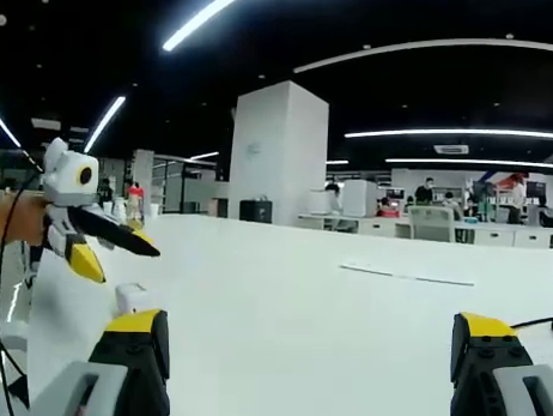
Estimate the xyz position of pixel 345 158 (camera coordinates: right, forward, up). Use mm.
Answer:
(1454, 5180, 1053)

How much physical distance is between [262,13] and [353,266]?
263.9cm

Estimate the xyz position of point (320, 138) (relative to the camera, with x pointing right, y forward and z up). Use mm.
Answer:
(678, 3862, 1104)

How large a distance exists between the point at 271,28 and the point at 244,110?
163.6cm

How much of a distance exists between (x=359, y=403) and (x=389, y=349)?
0.088 meters

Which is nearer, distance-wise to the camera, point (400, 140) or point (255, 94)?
point (255, 94)

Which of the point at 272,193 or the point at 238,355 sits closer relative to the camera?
the point at 238,355

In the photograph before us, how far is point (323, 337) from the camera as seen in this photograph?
0.243m

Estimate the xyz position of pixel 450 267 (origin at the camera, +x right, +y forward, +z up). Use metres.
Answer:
(0.408, 0.484, -0.145)

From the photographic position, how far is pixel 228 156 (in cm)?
415.6

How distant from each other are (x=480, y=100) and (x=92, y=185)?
452.0cm

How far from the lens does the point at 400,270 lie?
498 millimetres

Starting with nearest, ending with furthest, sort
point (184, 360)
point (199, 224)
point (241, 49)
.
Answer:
point (184, 360) → point (199, 224) → point (241, 49)

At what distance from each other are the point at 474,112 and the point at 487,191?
200.3cm

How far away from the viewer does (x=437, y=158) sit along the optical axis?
4423 millimetres

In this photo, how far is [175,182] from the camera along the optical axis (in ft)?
18.912

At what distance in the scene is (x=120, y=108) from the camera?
4079 millimetres

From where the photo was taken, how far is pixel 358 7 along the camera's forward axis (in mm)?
1789

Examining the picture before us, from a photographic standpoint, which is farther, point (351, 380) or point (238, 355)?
point (238, 355)

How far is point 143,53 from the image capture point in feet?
8.380

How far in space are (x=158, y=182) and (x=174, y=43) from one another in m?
4.387

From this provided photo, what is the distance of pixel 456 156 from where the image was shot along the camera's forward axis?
4.223 metres

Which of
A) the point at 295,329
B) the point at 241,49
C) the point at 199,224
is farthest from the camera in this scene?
the point at 241,49
